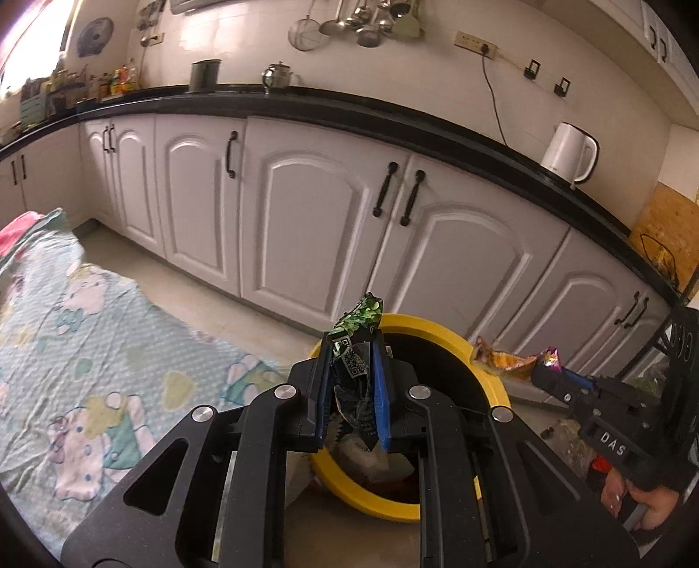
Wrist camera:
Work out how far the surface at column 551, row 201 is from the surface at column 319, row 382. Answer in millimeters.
around 573 mm
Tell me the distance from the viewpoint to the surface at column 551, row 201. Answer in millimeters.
around 419 mm
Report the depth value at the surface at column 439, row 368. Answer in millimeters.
around 379 mm
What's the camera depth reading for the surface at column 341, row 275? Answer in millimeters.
around 705 mm
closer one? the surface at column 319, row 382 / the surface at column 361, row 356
the surface at column 319, row 382
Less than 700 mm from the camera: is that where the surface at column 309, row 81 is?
no
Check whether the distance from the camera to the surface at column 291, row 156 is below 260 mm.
no
